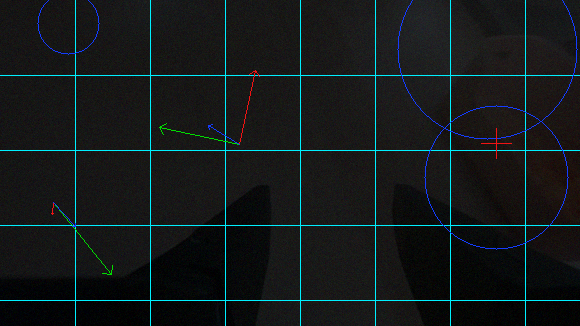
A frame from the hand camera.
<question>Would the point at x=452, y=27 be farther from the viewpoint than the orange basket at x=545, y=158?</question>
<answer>Yes</answer>
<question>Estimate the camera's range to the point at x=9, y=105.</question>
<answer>About 177 mm</answer>
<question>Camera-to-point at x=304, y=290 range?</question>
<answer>About 184 mm</answer>
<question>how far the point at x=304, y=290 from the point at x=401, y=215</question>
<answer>About 100 mm</answer>
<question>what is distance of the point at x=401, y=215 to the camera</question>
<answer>About 99 mm</answer>
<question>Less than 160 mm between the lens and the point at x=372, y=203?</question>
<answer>No</answer>
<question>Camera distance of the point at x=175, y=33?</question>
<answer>About 236 mm</answer>
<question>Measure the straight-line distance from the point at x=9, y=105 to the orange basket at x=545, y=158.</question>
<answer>About 328 mm</answer>
